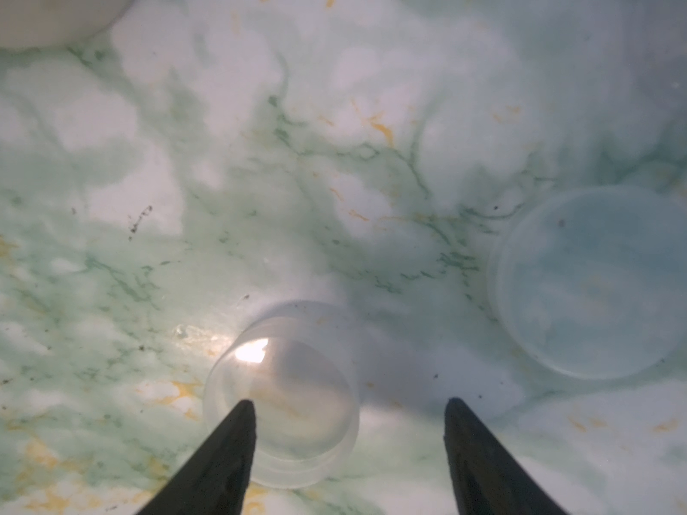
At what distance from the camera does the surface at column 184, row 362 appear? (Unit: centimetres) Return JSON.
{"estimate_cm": 10.9}

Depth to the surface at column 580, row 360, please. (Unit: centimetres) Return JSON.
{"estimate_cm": 10.2}

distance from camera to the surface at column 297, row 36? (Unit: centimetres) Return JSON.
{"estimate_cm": 8.9}

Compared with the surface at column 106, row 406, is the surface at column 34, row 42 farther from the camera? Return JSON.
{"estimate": false}

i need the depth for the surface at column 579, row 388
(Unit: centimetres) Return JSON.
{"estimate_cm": 10.4}

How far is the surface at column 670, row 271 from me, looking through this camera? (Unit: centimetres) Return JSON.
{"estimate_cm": 9.6}

